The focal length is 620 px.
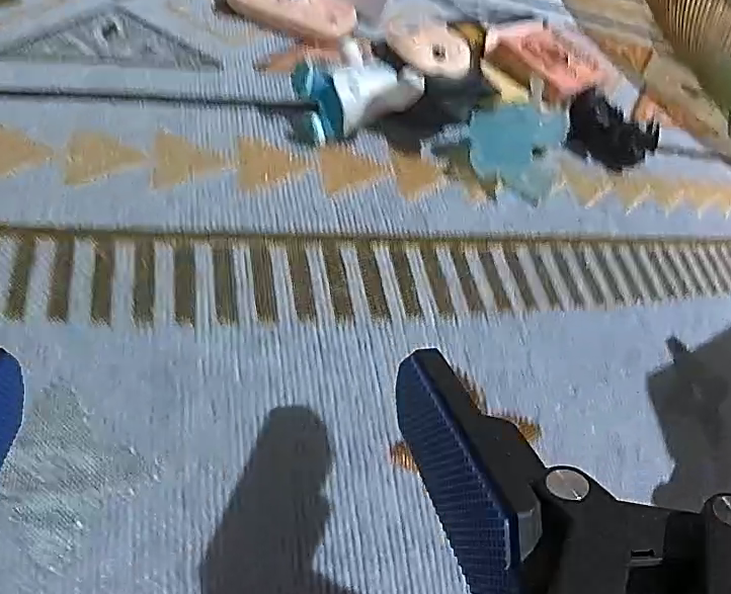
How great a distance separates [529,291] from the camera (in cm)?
19.7

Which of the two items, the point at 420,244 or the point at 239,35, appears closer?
the point at 420,244

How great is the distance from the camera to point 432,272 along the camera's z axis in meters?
0.19

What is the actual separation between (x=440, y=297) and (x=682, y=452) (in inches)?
3.89

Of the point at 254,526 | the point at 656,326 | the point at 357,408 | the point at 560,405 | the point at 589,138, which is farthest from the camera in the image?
the point at 589,138

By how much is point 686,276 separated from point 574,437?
106 mm

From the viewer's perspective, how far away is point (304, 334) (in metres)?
0.16

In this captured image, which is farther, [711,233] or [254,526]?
[711,233]

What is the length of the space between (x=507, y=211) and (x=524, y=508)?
149mm

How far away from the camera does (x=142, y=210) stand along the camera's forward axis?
0.16 m

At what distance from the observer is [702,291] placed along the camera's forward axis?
232 millimetres

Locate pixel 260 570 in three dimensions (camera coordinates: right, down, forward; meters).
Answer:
(-0.019, 0.059, 0.123)

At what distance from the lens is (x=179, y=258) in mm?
159

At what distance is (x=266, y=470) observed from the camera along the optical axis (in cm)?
13.6

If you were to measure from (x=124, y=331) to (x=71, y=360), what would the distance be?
0.60 inches

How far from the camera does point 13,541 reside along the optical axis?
10.5 centimetres

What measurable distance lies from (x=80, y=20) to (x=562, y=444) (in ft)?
0.73

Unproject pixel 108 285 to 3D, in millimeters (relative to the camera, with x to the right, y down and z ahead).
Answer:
(-64, -2, 147)

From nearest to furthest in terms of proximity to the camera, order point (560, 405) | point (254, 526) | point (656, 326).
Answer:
point (254, 526) → point (560, 405) → point (656, 326)

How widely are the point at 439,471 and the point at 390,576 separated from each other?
1.64 inches

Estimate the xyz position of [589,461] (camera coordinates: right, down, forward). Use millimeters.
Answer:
(66, 48, 167)

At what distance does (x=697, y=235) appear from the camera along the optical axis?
0.26 meters

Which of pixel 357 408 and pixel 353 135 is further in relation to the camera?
pixel 353 135
